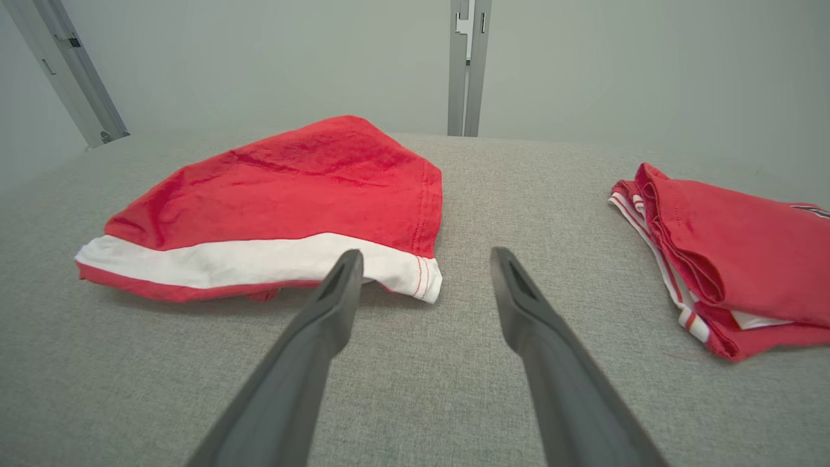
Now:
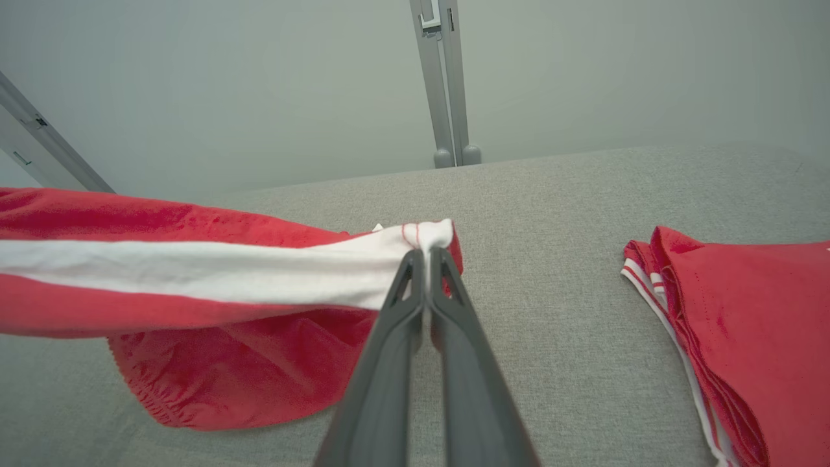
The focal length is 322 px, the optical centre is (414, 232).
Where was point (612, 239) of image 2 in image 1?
[602, 184]
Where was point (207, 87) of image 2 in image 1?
[248, 39]
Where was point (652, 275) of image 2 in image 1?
[634, 196]
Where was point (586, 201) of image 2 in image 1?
[582, 162]
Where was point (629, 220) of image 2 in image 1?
[617, 176]
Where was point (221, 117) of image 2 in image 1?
[253, 70]
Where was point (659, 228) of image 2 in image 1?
[643, 164]
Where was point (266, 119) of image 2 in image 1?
[295, 81]
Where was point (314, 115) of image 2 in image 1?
[342, 85]
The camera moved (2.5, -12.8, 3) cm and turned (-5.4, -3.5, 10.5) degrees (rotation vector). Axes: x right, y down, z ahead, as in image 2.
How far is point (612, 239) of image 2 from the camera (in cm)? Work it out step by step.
In image 1: (602, 184)
Lens distortion: small
With the camera's turn undone = (602, 184) rotated by (5.4, 3.5, -10.5) degrees = (619, 112)
Shift in y = 112 - 239 = -127 px
Pixels from centre = 112 - 232 = -120 px
Depth = (focal length · move down - pixels from centre · move ahead) / shift = (322 · (-12.8) - (-120) · 3) / (-127) = (-4121.6 - (-360)) / (-127) = -3761.6 / (-127) = 29.6 cm
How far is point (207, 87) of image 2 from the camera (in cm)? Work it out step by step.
In image 1: (248, 39)
Lens distortion: small
With the camera's turn undone = (248, 39) rotated by (5.4, 3.5, -10.5) degrees = (228, 36)
Shift in y = 36 - 87 = -51 px
Pixels from centre = 36 - 232 = -196 px
Depth = (focal length · move down - pixels from centre · move ahead) / shift = (322 · (-12.8) - (-196) · 3) / (-51) = (-4121.6 - (-588)) / (-51) = -3533.6 / (-51) = 69.3 cm
